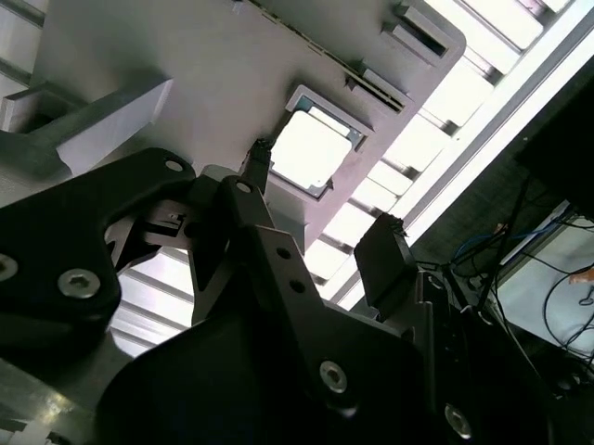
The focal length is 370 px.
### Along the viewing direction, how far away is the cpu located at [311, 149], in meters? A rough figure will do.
0.23 m, roughly.

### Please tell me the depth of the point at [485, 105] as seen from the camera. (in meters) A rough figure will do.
0.24 m from the camera.

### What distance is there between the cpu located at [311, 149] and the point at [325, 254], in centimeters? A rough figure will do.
The distance is about 10 cm.

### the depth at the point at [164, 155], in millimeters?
Approximately 108 mm.

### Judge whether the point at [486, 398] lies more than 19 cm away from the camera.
no

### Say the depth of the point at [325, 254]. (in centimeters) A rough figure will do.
Approximately 31 cm.

